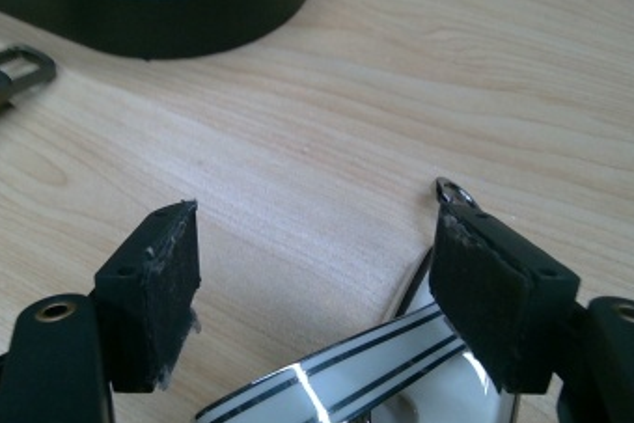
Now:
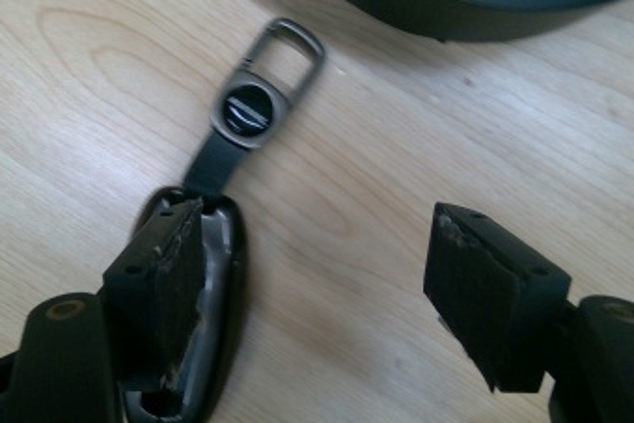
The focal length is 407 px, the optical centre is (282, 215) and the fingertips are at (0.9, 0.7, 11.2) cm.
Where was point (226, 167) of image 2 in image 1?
out of view
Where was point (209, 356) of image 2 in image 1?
out of view
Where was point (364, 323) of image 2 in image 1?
[71, 263]
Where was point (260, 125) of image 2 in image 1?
out of view
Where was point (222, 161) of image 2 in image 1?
out of view
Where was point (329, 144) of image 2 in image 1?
[55, 122]
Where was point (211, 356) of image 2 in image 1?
out of view
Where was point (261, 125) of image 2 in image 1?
out of view
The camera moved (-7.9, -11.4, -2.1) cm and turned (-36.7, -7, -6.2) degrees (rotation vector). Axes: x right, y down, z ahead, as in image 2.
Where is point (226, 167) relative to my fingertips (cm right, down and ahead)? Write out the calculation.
Match in image 1: out of view, so can't triangulate
Depth by eye ≈ 12.0 cm
Right of the camera = (x − centre x) × depth / focal length = (226 − 282) × 12.0 / 407 = -1.7 cm
Down from the camera = (y − centre y) × depth / focal length = (167 − 215) × 12.0 / 407 = -1.4 cm
From the fingertips = (right, down, depth) − fingertips = (-1.7, -1.4, 12.0) − (0.9, 0.7, 11.2) = (-2.6, -2.1, 0.8) cm
Between the fingers? maybe
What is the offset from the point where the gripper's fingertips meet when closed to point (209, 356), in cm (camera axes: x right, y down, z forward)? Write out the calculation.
Match in image 1: out of view, so can't triangulate
Depth by eye ≈ 13.3 cm
Right of the camera = (x − centre x) × depth / focal length = (209 − 282) × 13.3 / 407 = -2.4 cm
Down from the camera = (y − centre y) × depth / focal length = (356 − 215) × 13.3 / 407 = 4.6 cm
From the fingertips = (right, down, depth) − fingertips = (-2.4, 4.6, 13.3) − (0.9, 0.7, 11.2) = (-3.3, 3.9, 2.1) cm
Between the fingers? no
